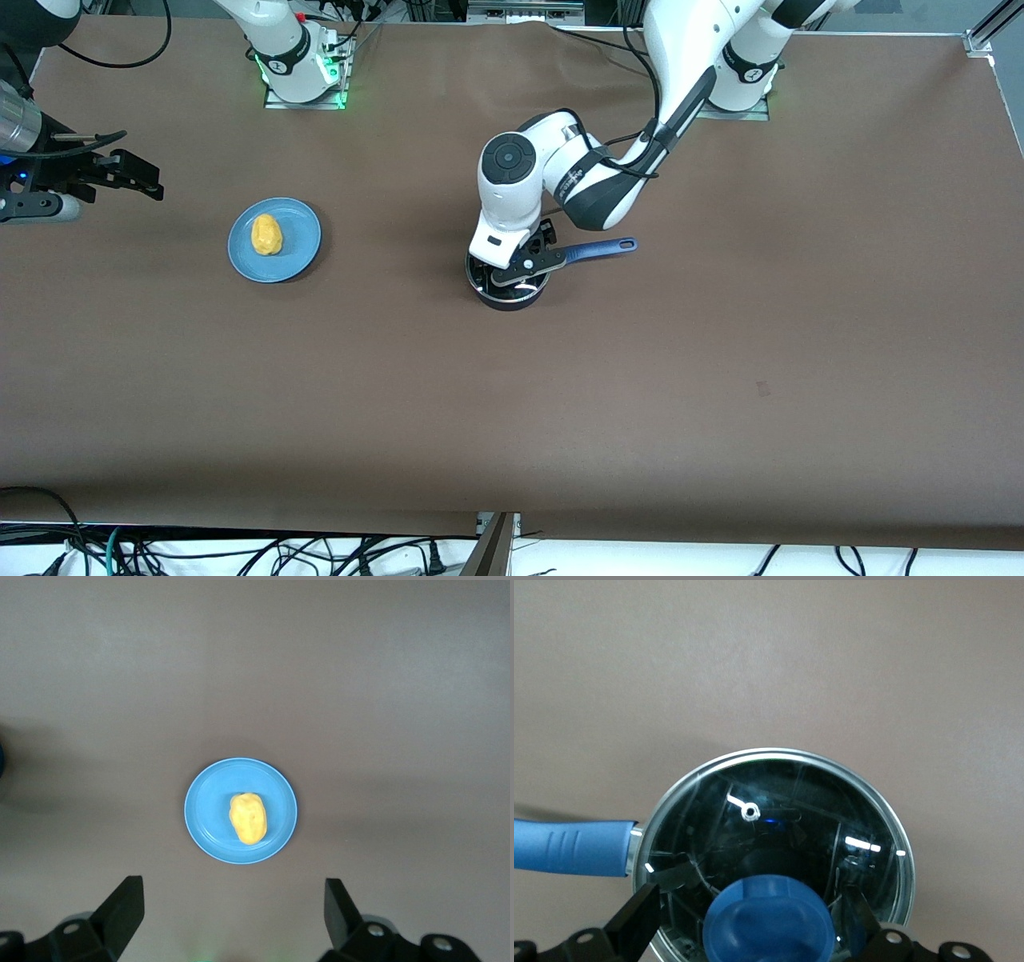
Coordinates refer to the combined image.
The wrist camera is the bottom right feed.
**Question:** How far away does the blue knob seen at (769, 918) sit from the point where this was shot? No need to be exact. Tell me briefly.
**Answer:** The blue knob seen at (769, 918) has a depth from the camera of 14 cm.

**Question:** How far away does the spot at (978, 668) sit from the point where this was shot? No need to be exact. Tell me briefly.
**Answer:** The spot at (978, 668) has a depth from the camera of 25 cm.

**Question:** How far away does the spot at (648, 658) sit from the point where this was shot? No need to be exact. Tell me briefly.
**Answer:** The spot at (648, 658) has a depth from the camera of 26 cm.

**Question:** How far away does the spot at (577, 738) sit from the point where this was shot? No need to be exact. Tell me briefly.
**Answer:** The spot at (577, 738) has a depth from the camera of 27 cm.

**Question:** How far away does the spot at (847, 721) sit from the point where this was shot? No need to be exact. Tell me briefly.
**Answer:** The spot at (847, 721) has a depth from the camera of 26 cm.

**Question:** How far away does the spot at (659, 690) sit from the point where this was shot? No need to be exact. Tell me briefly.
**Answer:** The spot at (659, 690) has a depth from the camera of 26 cm.

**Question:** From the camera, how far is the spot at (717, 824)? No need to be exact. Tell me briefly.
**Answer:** The spot at (717, 824) sits 18 cm from the camera.

